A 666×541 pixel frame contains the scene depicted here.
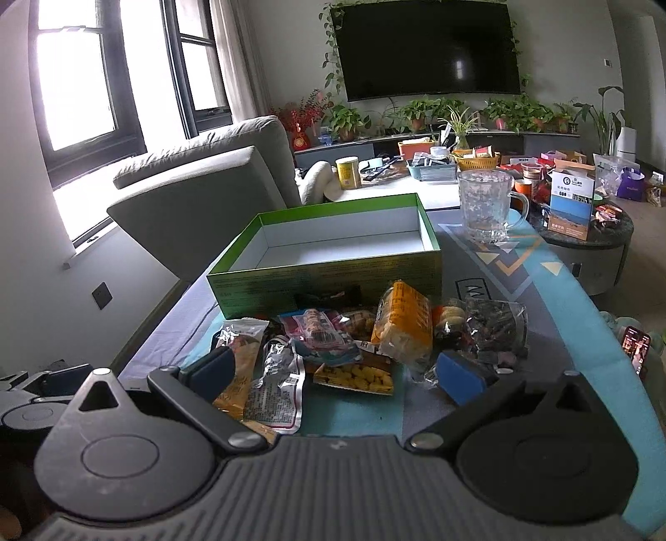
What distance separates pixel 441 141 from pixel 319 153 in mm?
1350

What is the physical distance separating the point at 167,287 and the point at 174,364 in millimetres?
1302

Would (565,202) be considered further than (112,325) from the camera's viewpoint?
No

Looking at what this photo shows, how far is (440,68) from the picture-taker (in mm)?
2075

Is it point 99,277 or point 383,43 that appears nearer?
point 99,277

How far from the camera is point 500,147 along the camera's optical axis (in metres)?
2.22

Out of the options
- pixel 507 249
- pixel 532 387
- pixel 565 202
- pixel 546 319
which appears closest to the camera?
pixel 532 387

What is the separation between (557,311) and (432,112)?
245.5 cm

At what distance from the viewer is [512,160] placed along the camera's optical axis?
2.07m

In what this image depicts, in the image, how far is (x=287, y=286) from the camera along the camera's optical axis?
343mm

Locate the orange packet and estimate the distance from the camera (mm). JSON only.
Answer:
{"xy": [404, 320], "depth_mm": 244}

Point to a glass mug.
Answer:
(487, 207)

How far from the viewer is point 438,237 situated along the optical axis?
1.556 ft

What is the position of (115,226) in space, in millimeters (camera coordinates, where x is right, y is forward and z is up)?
(-958, 1083, 216)

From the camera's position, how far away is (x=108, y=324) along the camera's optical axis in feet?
3.33

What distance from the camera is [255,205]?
0.78 m

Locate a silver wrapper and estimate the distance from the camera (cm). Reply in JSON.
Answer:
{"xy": [279, 387], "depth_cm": 24.9}

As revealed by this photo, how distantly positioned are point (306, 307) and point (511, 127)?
104.99 inches

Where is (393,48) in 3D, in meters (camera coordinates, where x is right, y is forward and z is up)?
(0.481, 2.038, 1.899)

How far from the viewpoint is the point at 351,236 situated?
52.1 centimetres
